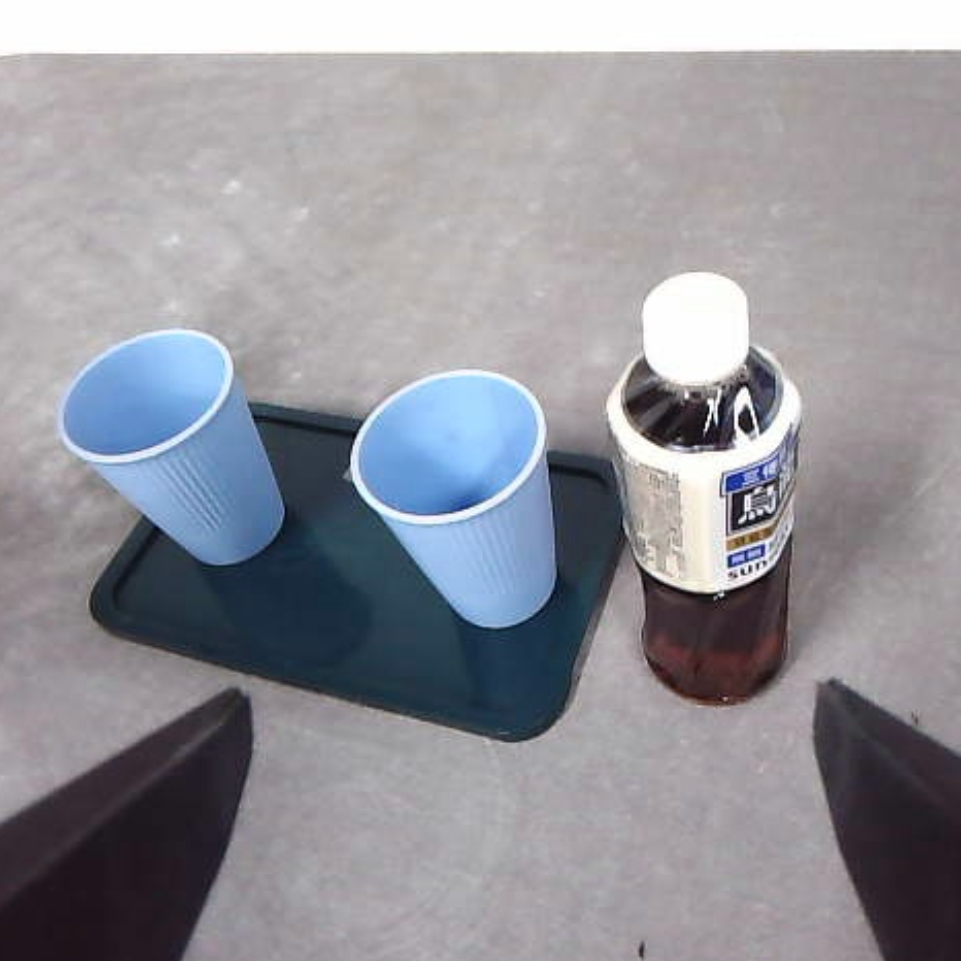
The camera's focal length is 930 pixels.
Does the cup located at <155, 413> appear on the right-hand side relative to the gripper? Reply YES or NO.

NO

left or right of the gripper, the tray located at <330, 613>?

left

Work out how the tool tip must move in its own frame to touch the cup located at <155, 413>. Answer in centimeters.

19.2 to the left, 6.3 down, 35.5 forward

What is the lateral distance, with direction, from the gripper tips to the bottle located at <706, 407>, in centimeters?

5.2 to the right

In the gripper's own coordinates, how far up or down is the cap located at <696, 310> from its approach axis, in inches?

0.9 up

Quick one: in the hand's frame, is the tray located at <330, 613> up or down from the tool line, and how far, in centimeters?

15.6 down

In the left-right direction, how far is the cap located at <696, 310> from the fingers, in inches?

1.8 to the right

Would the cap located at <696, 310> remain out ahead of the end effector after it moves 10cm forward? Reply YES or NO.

YES

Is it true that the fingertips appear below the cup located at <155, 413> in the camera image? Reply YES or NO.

YES

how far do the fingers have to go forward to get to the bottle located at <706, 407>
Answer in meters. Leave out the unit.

0.168

